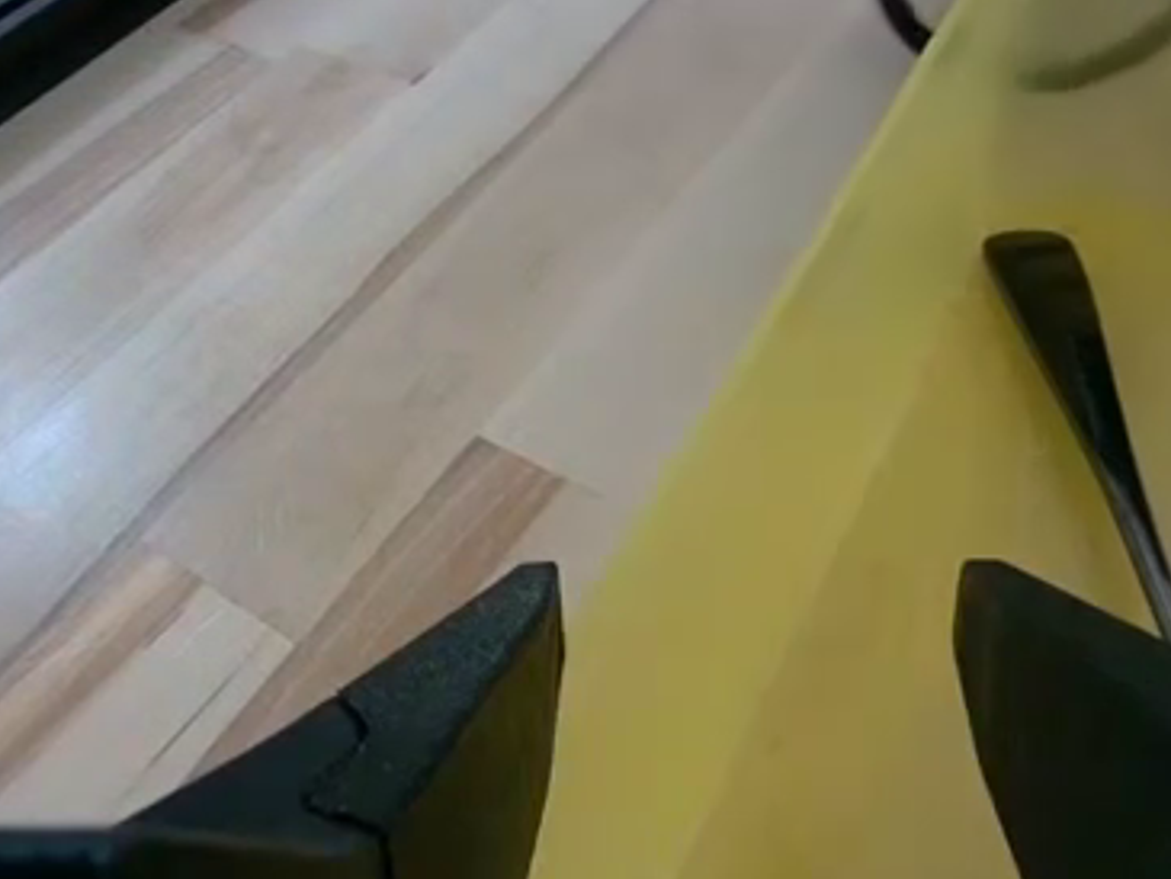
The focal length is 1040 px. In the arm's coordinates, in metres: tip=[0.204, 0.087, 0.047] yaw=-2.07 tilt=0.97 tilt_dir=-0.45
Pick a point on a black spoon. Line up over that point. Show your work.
Black spoon: pixel (1031, 258)
Where the gripper would land: (764, 795)
Gap right in the picture ≈ 0.064 m
Gap up in the picture ≈ 0.111 m
Picture right, in the arm's axes = (cos(yaw), sin(yaw)) = (cos(-2.07), sin(-2.07)) = (-0.479, -0.878)
Picture up, in the arm's axes = (-sin(yaw), cos(yaw)) = (0.878, -0.479)
Move = gap right × picture right + gap up × picture up = 0.064 × (-0.479, -0.878) + 0.111 × (0.878, -0.479) = (0.067, -0.109) m
Target = tip + move = (0.204, 0.087) + (0.067, -0.109) = (0.271, -0.022) m
Length of the move = √(0.067² + (-0.109)²) = 0.128 m
Lined up before moving (within 0.02 m)? 0.128 ≥ 0.02, so no
